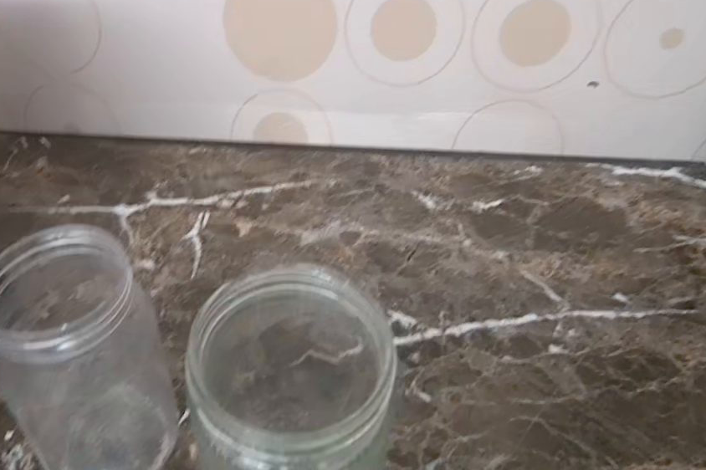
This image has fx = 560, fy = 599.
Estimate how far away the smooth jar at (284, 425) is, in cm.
19.1
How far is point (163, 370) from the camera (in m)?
0.28
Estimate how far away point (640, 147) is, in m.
0.54
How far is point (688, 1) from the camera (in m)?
0.46
